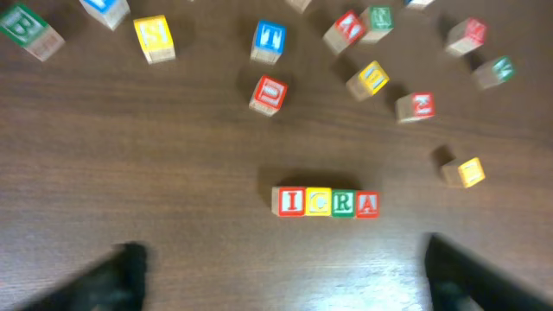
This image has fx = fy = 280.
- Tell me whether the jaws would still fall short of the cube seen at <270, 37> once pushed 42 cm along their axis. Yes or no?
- no
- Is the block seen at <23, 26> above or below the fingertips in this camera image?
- above
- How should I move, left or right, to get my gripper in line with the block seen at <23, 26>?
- left
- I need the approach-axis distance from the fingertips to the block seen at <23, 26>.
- approximately 200 mm
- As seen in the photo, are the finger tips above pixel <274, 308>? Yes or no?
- yes
